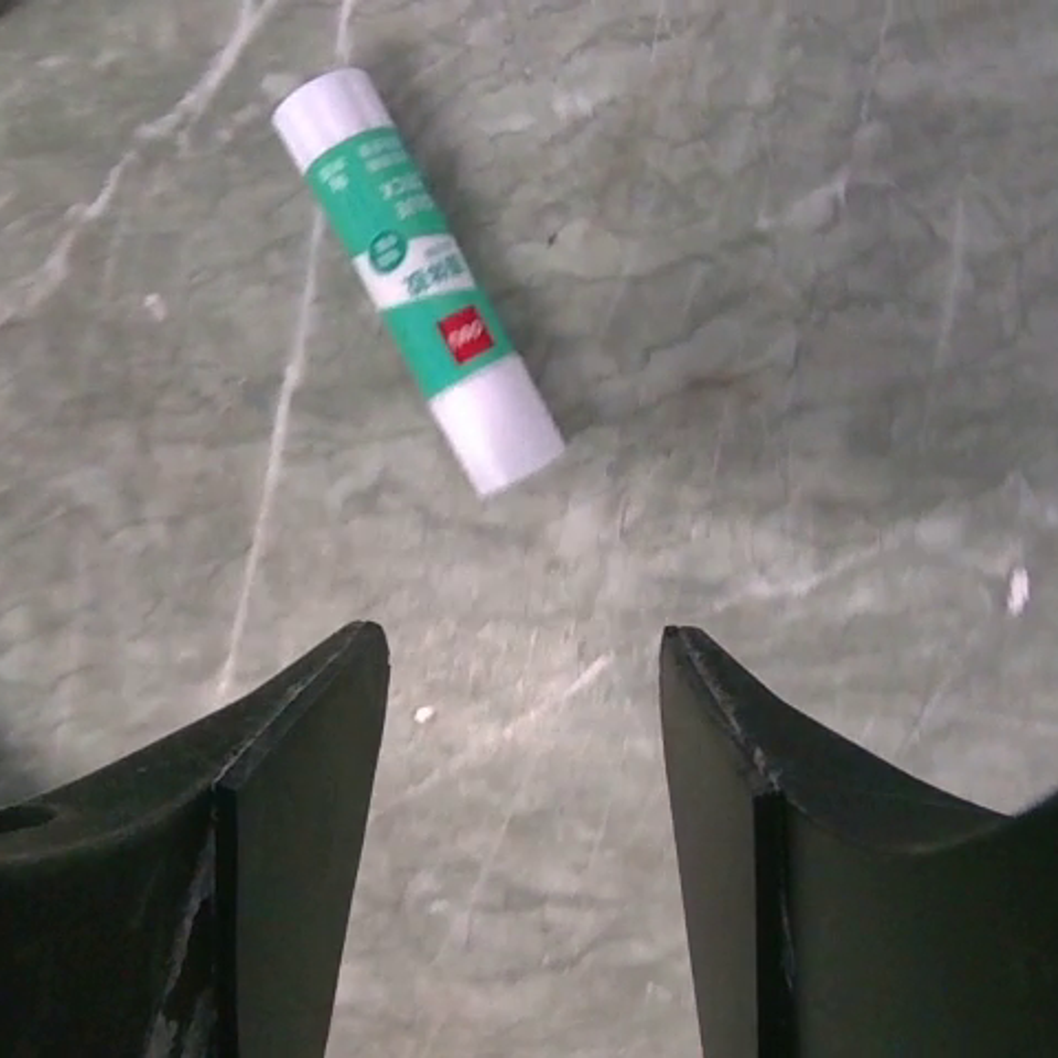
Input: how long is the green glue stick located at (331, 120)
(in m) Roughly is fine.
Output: around 0.08 m
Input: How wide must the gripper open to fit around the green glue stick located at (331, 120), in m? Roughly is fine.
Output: around 0.02 m
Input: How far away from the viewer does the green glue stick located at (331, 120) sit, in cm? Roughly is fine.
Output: around 17 cm
